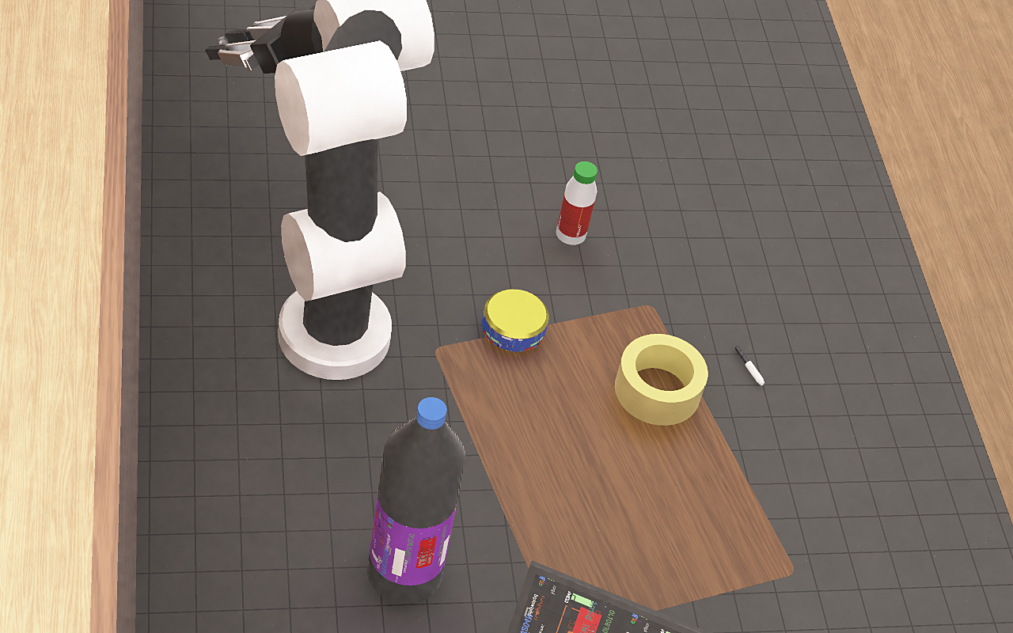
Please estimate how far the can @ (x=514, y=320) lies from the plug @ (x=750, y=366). ~0.32m
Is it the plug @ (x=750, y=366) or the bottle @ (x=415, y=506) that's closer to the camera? the bottle
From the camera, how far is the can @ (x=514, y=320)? ~2.34m
